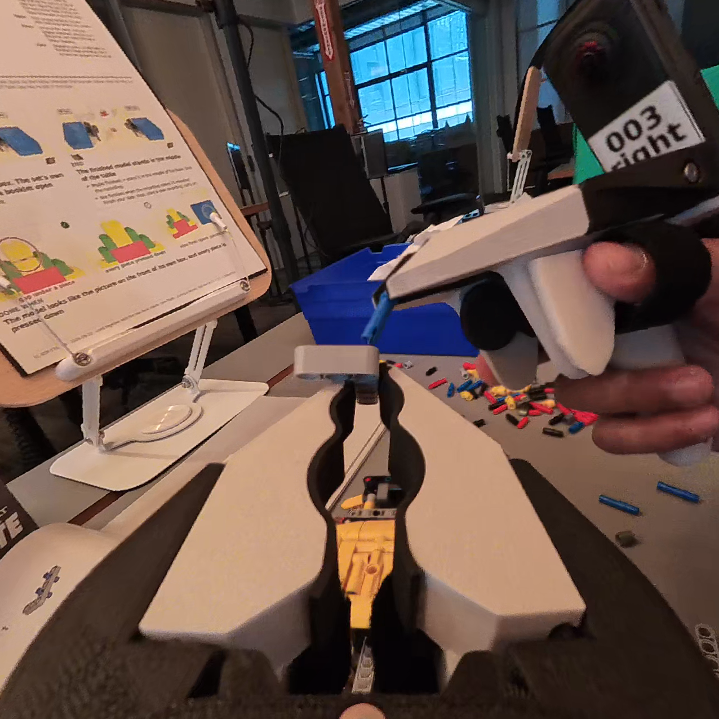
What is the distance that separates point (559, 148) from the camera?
3900 mm

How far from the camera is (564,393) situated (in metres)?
0.198

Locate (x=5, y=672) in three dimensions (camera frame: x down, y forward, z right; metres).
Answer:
(0.182, 0.247, -0.204)

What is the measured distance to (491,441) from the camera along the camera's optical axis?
0.324 ft

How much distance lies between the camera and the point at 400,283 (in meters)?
0.137

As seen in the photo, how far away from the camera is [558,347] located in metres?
0.147

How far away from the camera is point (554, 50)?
0.218 meters

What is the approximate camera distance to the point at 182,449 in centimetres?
48.2

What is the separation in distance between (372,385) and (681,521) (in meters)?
0.251

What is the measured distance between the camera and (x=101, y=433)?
510 millimetres

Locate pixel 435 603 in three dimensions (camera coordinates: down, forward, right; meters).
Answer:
(0.038, 0.065, 0.012)

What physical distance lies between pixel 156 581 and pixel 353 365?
7.1 centimetres

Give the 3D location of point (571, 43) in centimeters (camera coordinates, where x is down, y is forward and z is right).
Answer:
(-13.3, 21.2, 9.2)

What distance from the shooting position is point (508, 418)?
1.326 ft

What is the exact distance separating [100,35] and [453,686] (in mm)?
671
